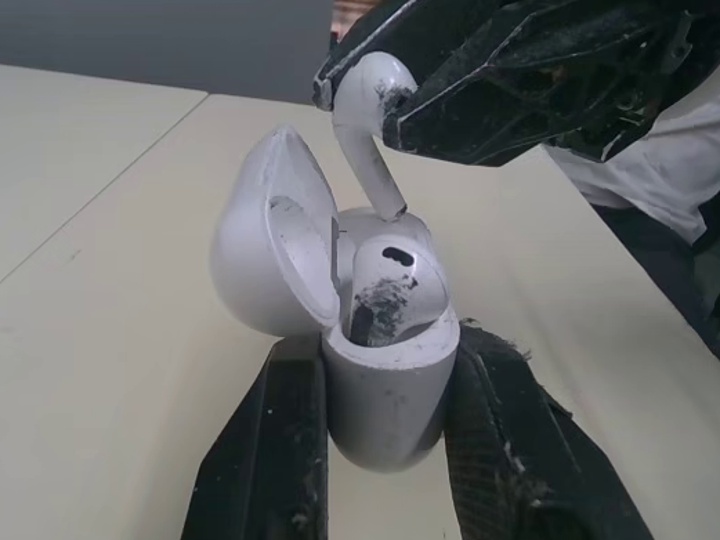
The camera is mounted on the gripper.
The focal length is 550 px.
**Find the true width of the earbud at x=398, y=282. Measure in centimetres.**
It's about 1.4 cm across.

